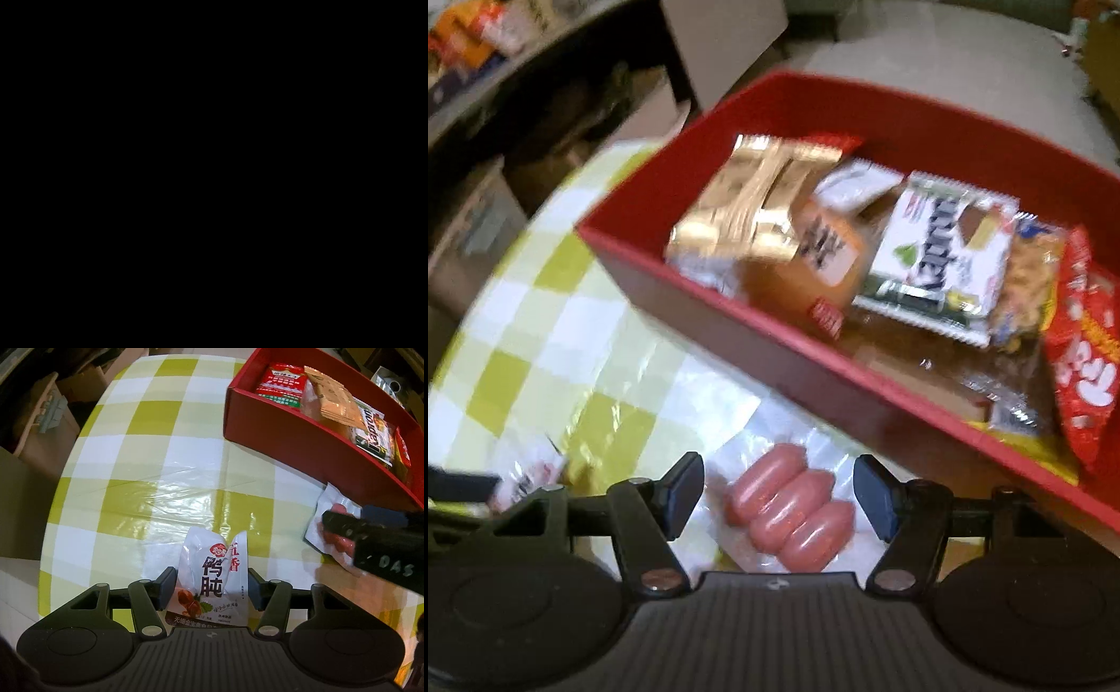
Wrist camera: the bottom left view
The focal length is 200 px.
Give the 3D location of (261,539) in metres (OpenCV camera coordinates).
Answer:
(0.044, 0.011, 0.170)

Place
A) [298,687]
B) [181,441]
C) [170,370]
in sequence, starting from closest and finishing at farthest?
[298,687]
[181,441]
[170,370]

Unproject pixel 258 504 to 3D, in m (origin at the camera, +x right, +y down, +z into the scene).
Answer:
(0.043, -0.020, 0.176)

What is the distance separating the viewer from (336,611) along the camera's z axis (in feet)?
0.204

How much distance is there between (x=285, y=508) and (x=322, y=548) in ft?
0.174

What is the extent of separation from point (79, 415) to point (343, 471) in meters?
0.519

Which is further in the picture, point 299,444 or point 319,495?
point 319,495

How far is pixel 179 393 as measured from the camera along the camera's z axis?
7.87 inches

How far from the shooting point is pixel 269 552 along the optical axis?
0.168 meters

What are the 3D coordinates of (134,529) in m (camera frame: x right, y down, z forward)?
(-0.069, 0.003, 0.169)

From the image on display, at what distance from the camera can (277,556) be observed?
0.550 ft

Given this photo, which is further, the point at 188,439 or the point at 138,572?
the point at 188,439

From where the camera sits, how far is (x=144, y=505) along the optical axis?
0.173m

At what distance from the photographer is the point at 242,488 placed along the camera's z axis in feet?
0.584

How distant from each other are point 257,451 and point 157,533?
125 mm

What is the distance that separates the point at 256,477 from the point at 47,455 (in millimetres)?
313

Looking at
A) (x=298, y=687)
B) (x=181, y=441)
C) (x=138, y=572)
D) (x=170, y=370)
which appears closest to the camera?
(x=298, y=687)

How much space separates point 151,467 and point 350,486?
199 millimetres

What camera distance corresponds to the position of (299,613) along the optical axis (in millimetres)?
156

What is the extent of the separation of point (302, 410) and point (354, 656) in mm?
188

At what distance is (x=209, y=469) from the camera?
18.0cm

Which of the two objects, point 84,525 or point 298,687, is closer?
point 298,687

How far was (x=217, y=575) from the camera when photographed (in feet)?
0.467
